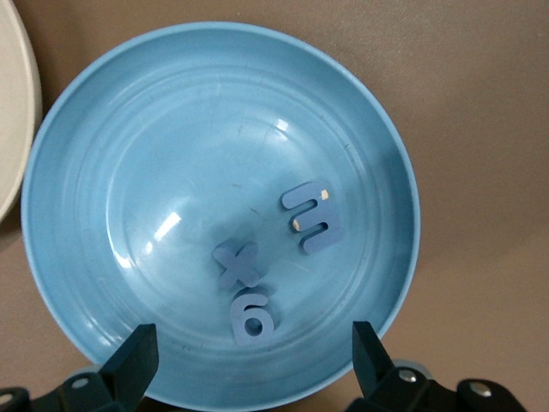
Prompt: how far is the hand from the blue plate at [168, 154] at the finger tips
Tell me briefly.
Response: The gap between the jaw tips and the blue plate at [168, 154] is about 4.0 inches.

